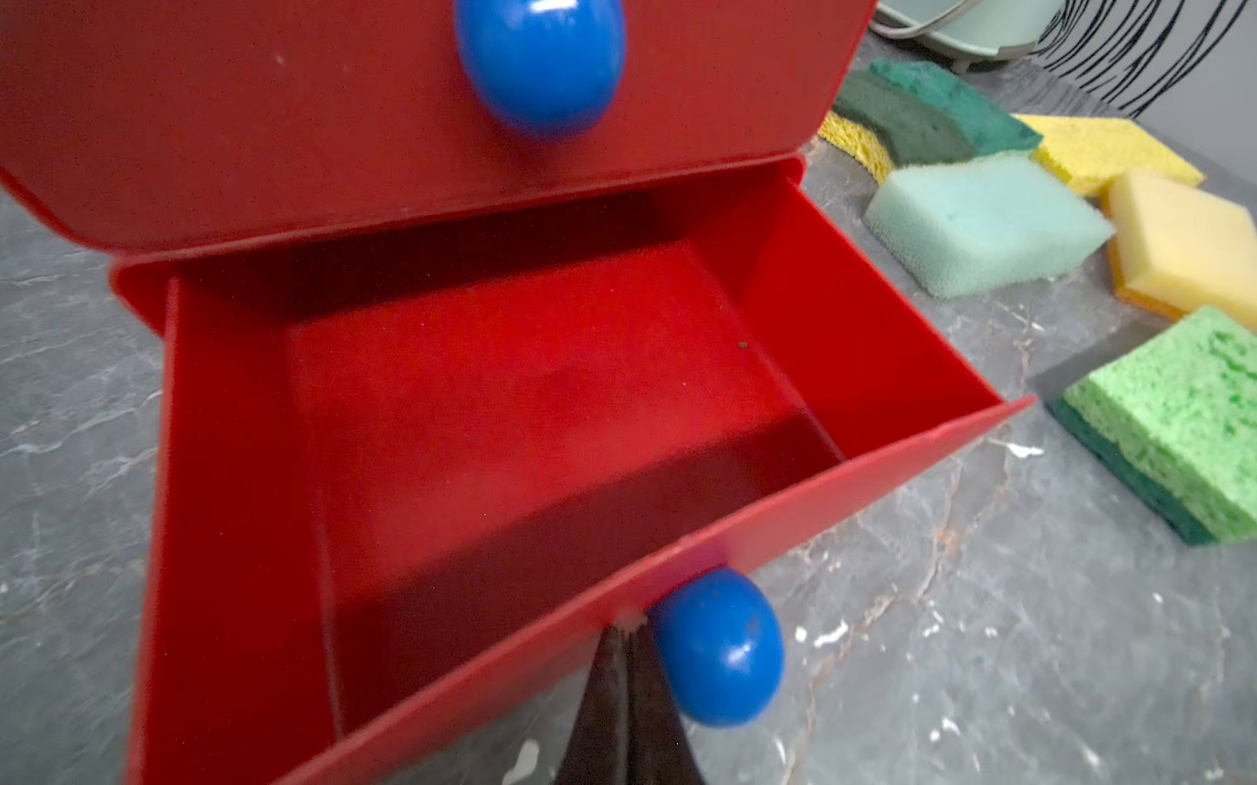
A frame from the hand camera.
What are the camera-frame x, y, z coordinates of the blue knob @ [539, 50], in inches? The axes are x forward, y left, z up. (3.0, 0.6, 2.2)
